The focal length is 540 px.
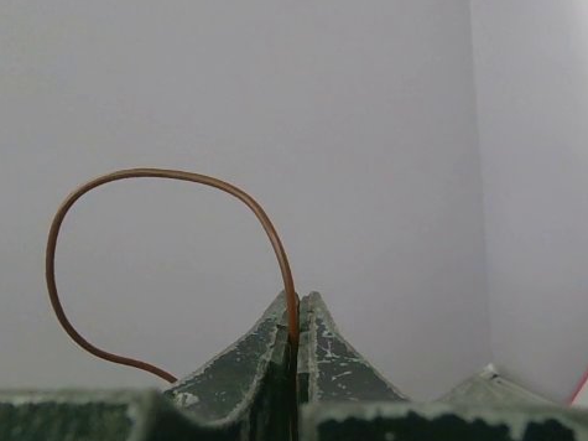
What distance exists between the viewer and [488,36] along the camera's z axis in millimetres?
903

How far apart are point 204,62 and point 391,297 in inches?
20.43

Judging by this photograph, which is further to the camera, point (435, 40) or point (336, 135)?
point (435, 40)

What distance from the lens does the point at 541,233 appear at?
94.0cm

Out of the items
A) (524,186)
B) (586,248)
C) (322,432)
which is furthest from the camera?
(524,186)

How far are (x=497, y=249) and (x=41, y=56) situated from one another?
2.774 feet

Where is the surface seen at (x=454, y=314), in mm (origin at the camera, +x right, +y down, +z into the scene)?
(325, 188, 1054)

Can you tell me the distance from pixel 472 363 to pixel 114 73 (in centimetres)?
89.4

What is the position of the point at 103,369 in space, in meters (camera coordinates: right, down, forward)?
(-0.248, 0.195, 0.704)

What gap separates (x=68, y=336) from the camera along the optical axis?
65.6 centimetres

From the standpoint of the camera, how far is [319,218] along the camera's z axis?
32.97 inches

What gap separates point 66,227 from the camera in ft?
2.128

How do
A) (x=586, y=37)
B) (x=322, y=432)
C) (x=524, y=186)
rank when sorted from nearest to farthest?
(x=322, y=432) → (x=586, y=37) → (x=524, y=186)

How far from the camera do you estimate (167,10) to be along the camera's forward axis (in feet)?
2.154

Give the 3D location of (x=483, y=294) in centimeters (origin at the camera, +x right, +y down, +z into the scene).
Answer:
(39.6, 15.3, 108.9)

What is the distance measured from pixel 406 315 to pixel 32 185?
661 millimetres

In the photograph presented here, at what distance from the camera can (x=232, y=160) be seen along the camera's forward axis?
29.18 inches

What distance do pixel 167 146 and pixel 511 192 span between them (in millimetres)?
629

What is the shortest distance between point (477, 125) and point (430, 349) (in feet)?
1.447

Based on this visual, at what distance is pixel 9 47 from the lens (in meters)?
0.581

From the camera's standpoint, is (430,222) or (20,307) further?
(430,222)

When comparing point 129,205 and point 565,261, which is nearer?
point 129,205

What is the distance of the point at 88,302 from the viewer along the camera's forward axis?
680mm
